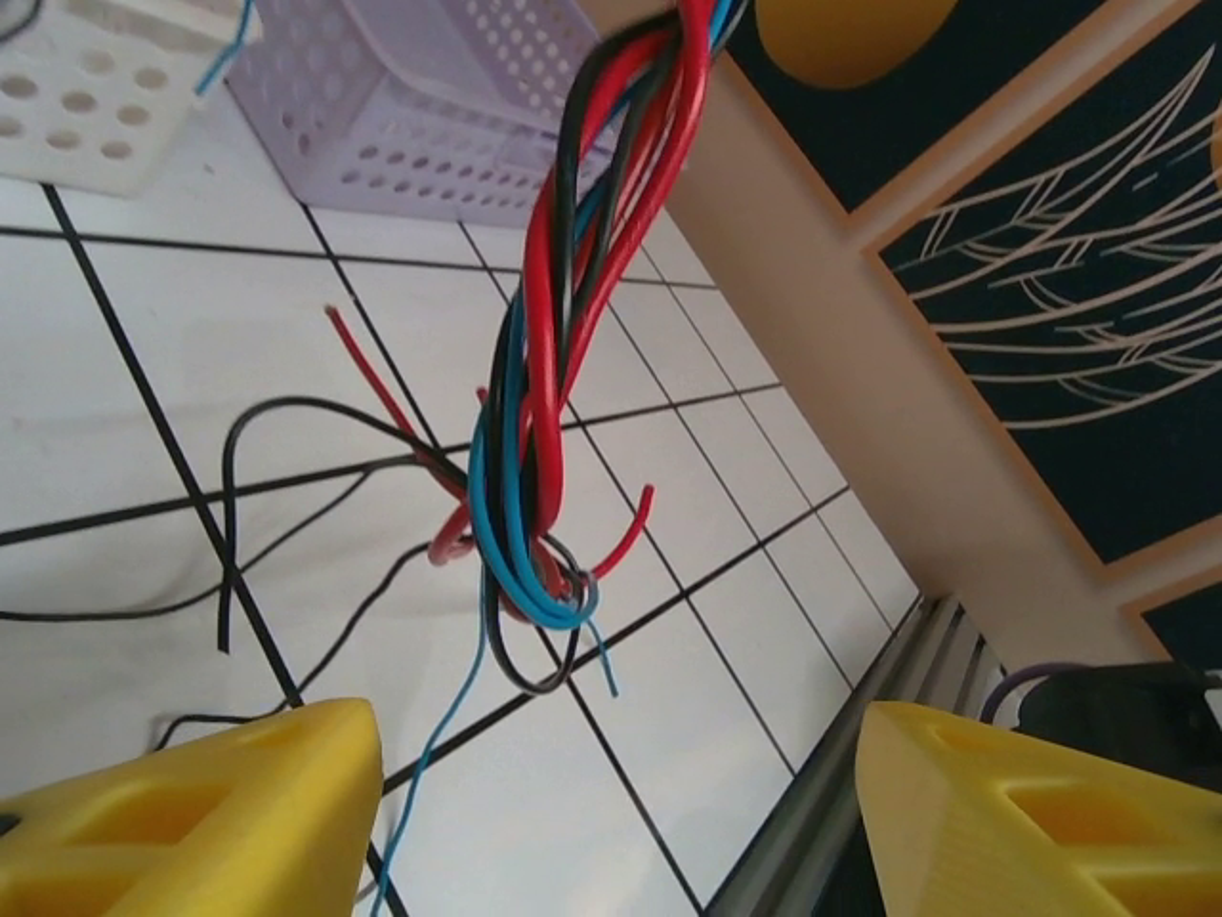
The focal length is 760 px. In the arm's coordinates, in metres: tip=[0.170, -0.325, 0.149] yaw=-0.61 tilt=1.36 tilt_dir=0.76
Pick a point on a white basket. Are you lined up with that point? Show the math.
White basket: at (100, 81)
Going straight down, the gripper lands: below the image
Error right in the image ≈ -0.124 m
Error up in the image ≈ 0.188 m
Image right, in the arm's axes = (cos(yaw), sin(yaw)) = (cos(-0.61), sin(-0.61)) = (0.820, -0.573)
Image up, in the arm's axes = (-sin(yaw), cos(yaw)) = (0.573, 0.820)
Move = error right × image right + error up × image up = -0.124 × (0.820, -0.573) + 0.188 × (0.573, 0.820) = (0.006, 0.225) m
Goal = tip + move = (0.170, -0.325) + (0.006, 0.225) = (0.176, -0.100) m
Length of the move = √(0.006² + 0.225²) = 0.225 m
Lined up (within 0.02 m)? 0.225 ≥ 0.02, so no
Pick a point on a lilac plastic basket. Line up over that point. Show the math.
Lilac plastic basket: at (388, 106)
Going straight down, the gripper lands: below the image
Error right in the image ≈ -0.058 m
Error up in the image ≈ 0.263 m
Image right, in the arm's axes = (cos(yaw), sin(yaw)) = (cos(-0.61), sin(-0.61)) = (0.820, -0.573)
Image up, in the arm's axes = (-sin(yaw), cos(yaw)) = (0.573, 0.820)
Move = error right × image right + error up × image up = -0.058 × (0.820, -0.573) + 0.263 × (0.573, 0.820) = (0.103, 0.249) m
Goal = tip + move = (0.170, -0.325) + (0.103, 0.249) = (0.273, -0.076) m
Length of the move = √(0.103² + 0.249²) = 0.269 m
Already lined up (within 0.02 m)? 0.269 ≥ 0.02, so no
